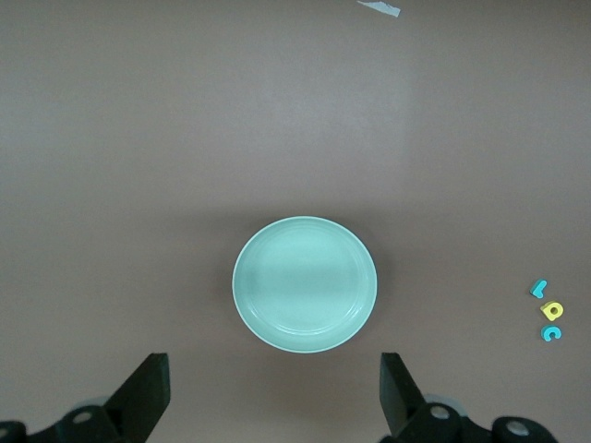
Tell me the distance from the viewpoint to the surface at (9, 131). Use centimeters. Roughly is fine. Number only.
48

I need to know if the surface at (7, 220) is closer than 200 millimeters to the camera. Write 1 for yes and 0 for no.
0

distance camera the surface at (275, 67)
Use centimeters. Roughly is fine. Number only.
46

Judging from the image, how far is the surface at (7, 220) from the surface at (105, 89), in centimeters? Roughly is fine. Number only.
24

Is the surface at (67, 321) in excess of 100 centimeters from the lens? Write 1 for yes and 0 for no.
0

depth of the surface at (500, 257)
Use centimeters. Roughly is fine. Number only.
50

